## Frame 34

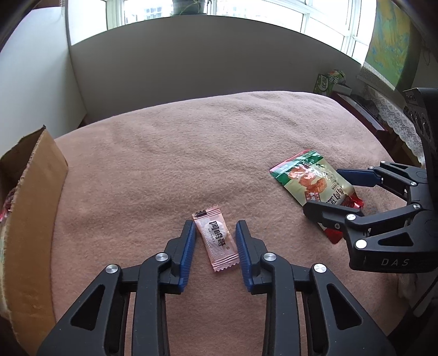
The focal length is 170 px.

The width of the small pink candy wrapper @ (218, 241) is 0.020 meters.
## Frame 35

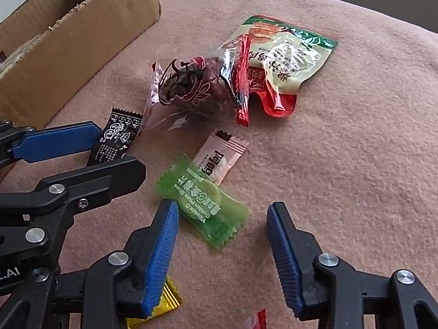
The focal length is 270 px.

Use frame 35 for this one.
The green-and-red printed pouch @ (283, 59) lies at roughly 0.168 meters from the camera.
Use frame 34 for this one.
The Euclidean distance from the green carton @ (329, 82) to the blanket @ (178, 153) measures 0.871 meters.
